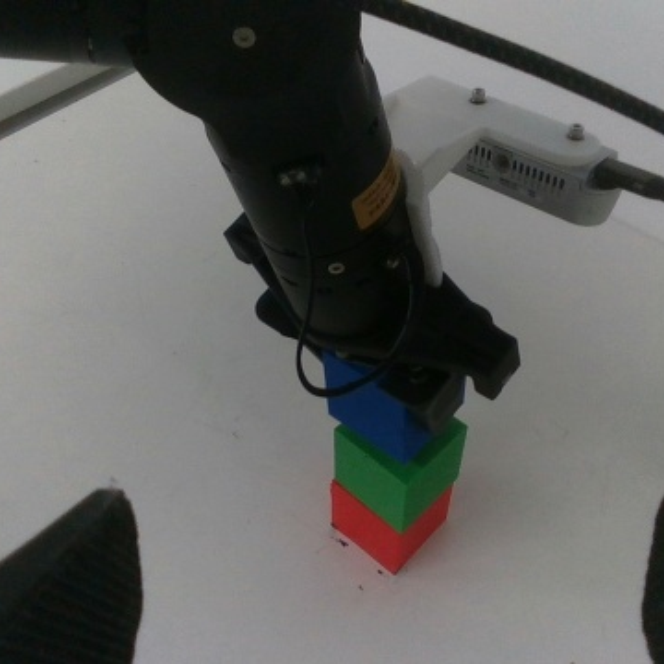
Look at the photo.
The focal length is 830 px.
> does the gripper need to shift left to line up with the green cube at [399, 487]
nope
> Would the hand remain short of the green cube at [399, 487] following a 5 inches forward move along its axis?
yep
